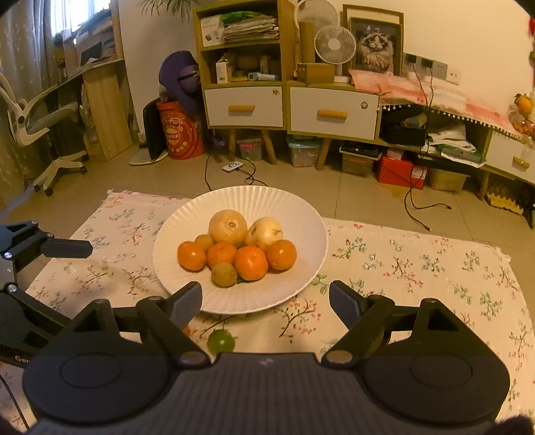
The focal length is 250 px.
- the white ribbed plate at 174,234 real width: 0.207m.
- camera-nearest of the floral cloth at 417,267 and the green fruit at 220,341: The green fruit.
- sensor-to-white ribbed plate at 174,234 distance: 0.311m.
